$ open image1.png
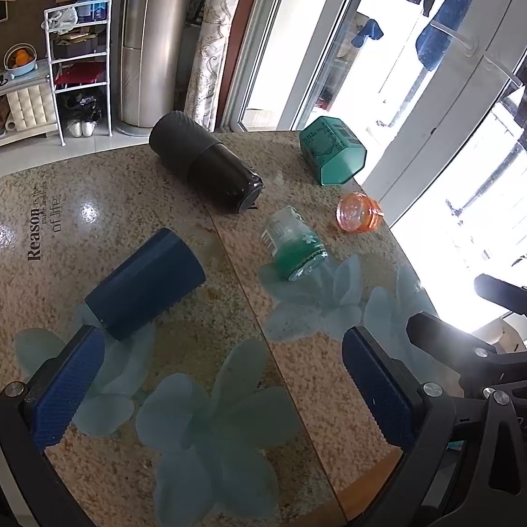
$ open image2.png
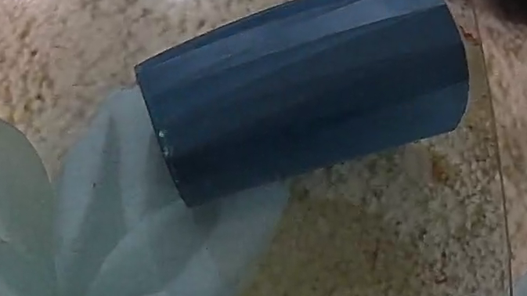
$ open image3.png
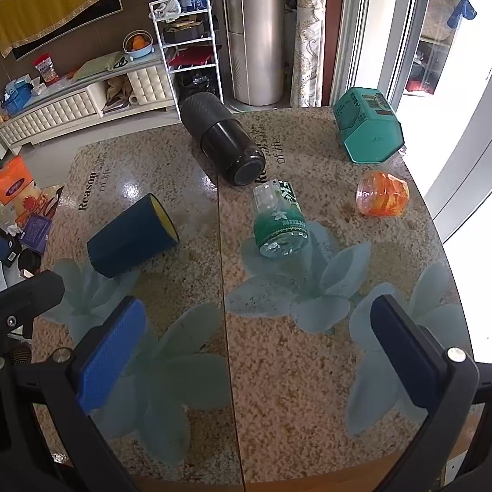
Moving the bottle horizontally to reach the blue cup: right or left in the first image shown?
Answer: left
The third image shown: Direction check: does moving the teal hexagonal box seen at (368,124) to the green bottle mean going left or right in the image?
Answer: left
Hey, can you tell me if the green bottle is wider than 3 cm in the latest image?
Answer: yes
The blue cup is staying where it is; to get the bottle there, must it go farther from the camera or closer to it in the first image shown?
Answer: closer
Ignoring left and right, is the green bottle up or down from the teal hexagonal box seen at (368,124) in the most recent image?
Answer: down
